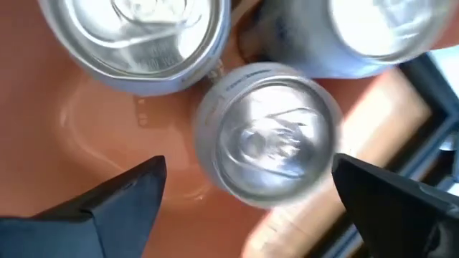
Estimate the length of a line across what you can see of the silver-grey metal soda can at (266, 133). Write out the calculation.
Real span ≈ 6.2 cm
Edges: (227, 191), (306, 77)
Span in pixels = √((306 − 227)² + (191 − 77)²) = 139 px
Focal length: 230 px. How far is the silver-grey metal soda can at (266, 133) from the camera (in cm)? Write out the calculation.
Distance = focal length × real span ÷ span in pixels = 230 × 6.2 ÷ 139 = 10.3 cm
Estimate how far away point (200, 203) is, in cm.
22.3
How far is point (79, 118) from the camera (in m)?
0.19
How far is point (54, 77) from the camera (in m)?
0.18
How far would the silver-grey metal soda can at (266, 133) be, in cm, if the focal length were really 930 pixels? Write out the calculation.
Distance = focal length × real span ÷ span in pixels = 930 × 6.2 ÷ 139 = 41.5 cm
